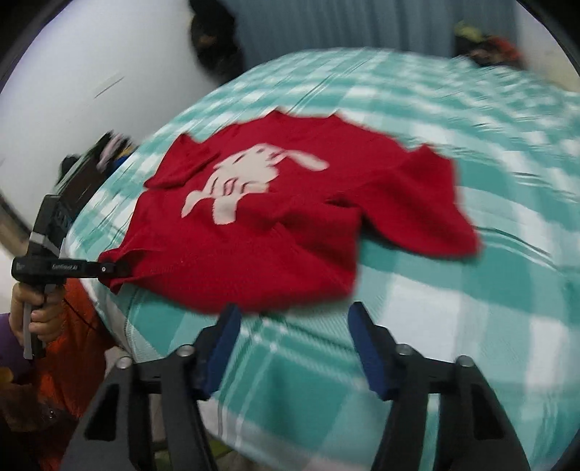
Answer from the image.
<question>What's the depth to point 210,155? No need to be exact. Spell it out.</question>
<answer>Fifteen inches</answer>
<question>In this picture, how far from the camera is point 376,186? No need to be exact. Spell it out.</question>
<answer>Nine inches</answer>
<question>Compute the depth of point 305,57 in camera coordinates. No need to be exact. Spell it out.</question>
<answer>Thirty-six inches</answer>
<question>Is point 325,108 at less than 34 inches from the camera?</question>
<answer>Yes</answer>
<question>Which is nearer to us in this shot, point 268,327 or point 157,273?</question>
<answer>Point 268,327</answer>
